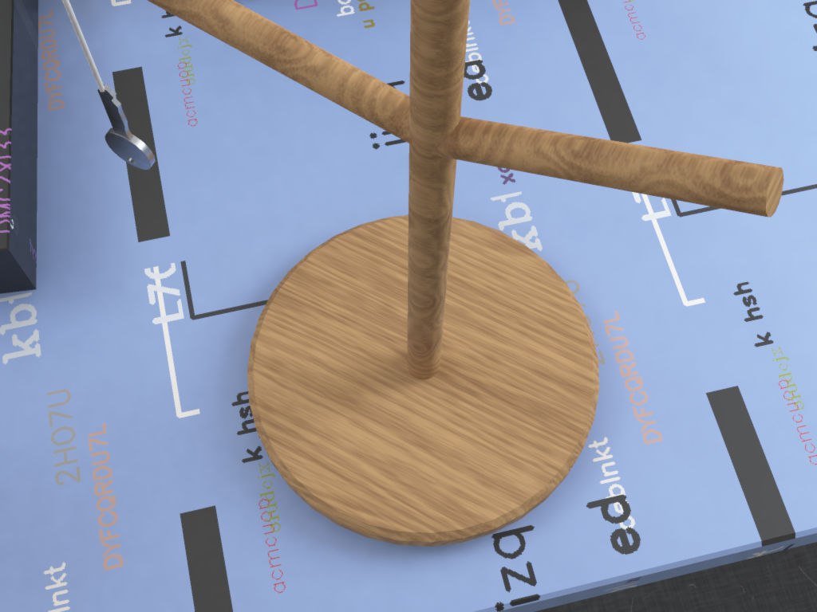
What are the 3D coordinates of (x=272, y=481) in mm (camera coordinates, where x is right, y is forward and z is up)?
(-58, 465, -75)

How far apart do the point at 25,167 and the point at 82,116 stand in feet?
0.160

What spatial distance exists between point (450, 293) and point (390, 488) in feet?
0.305

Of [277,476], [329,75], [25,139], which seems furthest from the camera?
[25,139]

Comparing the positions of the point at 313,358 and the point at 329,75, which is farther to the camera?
the point at 313,358

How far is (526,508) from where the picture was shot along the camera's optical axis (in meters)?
0.449

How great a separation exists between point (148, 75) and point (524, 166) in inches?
12.52

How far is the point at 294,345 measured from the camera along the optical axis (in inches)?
18.76

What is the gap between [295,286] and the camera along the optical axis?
1.603 ft

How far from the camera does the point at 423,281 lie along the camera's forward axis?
1.261 feet

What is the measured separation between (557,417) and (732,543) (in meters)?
0.089

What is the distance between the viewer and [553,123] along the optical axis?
0.543m

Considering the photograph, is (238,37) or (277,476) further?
(277,476)

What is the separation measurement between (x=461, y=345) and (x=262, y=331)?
0.286 ft

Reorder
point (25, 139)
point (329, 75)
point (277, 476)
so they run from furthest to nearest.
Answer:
1. point (25, 139)
2. point (277, 476)
3. point (329, 75)

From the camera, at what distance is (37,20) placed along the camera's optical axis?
1.854 ft

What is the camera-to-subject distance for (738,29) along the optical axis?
0.568 metres

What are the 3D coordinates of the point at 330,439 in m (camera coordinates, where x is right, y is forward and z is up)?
(-0.033, 0.458, -0.056)

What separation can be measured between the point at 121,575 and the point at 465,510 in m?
0.143

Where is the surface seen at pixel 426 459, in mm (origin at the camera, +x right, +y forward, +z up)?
(7, 455, -64)

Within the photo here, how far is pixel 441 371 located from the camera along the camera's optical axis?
1.547ft

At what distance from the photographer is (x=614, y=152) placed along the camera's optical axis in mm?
277

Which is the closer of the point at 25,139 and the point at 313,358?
the point at 313,358
